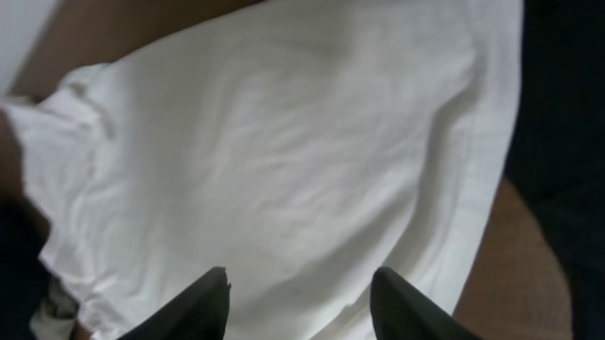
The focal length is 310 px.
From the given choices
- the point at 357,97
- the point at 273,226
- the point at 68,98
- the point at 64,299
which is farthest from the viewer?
the point at 64,299

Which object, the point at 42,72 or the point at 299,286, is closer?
the point at 299,286

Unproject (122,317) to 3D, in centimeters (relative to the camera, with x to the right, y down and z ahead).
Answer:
(-26.8, 22.5, 45.9)

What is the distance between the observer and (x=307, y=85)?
0.708 feet

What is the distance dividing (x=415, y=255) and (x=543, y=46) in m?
0.14

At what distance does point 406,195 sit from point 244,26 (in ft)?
0.56

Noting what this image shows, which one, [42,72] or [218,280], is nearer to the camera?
[218,280]

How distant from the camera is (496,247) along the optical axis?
0.18 m

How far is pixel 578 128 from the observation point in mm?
149

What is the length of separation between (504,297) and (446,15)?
169 mm

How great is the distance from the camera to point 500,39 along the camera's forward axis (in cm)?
15.5

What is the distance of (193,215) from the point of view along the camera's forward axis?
319 mm

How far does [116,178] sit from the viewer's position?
0.37m

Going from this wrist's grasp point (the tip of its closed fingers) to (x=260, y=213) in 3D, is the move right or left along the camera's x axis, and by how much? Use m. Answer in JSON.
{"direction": "left", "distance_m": 0.034}

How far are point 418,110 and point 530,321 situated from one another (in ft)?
0.47

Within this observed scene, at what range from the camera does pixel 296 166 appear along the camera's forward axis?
238 mm

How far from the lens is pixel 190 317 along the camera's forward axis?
2.53 inches

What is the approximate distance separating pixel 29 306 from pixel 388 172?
697 mm

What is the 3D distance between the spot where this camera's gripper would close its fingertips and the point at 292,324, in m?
0.22

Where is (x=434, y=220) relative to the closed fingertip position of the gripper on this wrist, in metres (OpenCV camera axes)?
(0.086, -0.002, 0.099)

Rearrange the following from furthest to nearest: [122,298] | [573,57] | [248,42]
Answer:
[122,298]
[248,42]
[573,57]

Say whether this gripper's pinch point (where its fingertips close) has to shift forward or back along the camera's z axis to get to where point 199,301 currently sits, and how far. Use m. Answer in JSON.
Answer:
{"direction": "back", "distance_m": 0.025}

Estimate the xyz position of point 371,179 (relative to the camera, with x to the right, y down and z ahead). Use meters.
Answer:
(0.049, 0.008, 0.209)

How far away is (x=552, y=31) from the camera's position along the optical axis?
14.4cm

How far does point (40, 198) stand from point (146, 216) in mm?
273

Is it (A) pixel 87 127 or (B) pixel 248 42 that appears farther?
(A) pixel 87 127

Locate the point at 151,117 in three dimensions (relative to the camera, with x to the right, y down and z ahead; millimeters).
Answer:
(-150, -52, 310)
